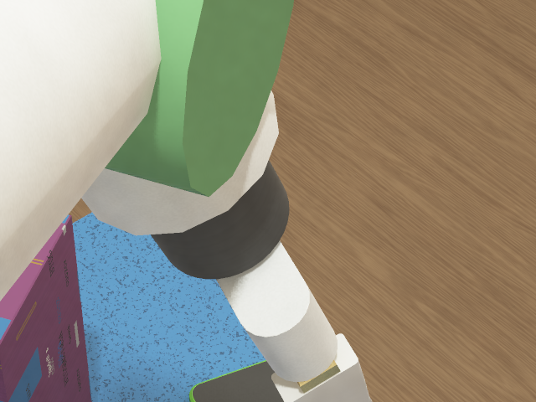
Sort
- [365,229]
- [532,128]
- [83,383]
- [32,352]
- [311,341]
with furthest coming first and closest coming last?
[532,128] > [365,229] > [83,383] > [32,352] > [311,341]

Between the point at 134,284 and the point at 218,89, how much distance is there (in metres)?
0.59

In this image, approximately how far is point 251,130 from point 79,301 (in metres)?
0.39

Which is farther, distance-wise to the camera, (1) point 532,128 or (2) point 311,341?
(1) point 532,128

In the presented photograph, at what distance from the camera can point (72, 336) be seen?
0.76 metres

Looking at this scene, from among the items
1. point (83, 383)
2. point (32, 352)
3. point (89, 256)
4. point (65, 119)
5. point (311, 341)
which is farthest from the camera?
point (89, 256)

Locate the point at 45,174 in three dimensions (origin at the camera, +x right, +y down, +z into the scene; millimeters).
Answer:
(-39, -5, 243)

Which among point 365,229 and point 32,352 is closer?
point 32,352

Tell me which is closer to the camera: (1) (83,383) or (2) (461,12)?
(1) (83,383)

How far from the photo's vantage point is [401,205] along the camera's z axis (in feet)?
6.58

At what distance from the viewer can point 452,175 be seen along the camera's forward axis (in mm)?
2053

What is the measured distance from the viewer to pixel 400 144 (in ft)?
6.88

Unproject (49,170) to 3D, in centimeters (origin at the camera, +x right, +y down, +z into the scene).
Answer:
(-3.8, -0.5, 24.6)

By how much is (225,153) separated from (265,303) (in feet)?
0.28

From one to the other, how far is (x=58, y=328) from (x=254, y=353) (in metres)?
0.19

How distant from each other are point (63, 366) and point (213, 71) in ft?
1.46

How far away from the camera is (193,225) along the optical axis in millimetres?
405

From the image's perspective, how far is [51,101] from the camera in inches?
9.81

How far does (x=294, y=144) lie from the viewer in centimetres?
209.2

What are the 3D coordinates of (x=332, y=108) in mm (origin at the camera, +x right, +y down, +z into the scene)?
(99, -143, 2151)

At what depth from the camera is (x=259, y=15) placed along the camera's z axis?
0.37 metres

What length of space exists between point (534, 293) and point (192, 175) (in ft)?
5.25

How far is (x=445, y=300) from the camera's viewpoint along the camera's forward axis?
1.88m
